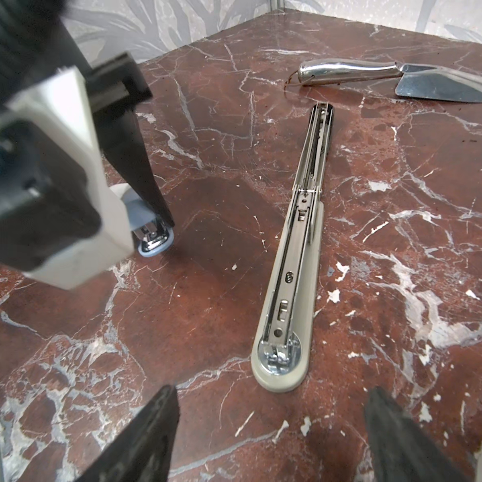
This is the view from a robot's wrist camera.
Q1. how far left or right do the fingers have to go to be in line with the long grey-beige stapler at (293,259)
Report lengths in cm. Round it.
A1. Right: 2 centimetres

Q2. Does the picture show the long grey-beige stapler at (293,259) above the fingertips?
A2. Yes

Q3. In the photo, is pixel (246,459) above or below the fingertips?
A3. Below

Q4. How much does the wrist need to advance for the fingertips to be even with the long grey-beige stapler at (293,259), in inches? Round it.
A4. Approx. 4 inches

